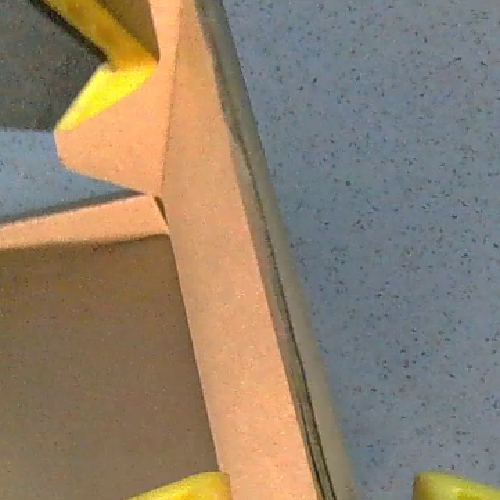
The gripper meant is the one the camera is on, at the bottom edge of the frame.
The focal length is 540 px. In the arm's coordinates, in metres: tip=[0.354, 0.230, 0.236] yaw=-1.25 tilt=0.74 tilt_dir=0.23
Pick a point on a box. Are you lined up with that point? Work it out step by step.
Box: at (72, 360)
Where the gripper would land if lowered vertically: (289, 467)
Offset right in the picture ~ -0.126 m
Offset up in the picture ~ 0.060 m
Picture right, in the arm's axes = (cos(yaw), sin(yaw)) = (cos(-1.25), sin(-1.25)) = (0.315, -0.949)
Picture up, in the arm's axes = (-sin(yaw), cos(yaw)) = (0.949, 0.315)
Move = offset right * picture right + offset up * picture up = -0.126 * (0.315, -0.949) + 0.060 * (0.949, 0.315) = (0.017, 0.138) m
Goal = tip + move = (0.354, 0.230) + (0.017, 0.138) = (0.371, 0.368) m
Distance to move = sqrt(0.017**2 + 0.138**2) = 0.139 m
Lined up (within 0.02 m)? 0.139 >= 0.02, so no
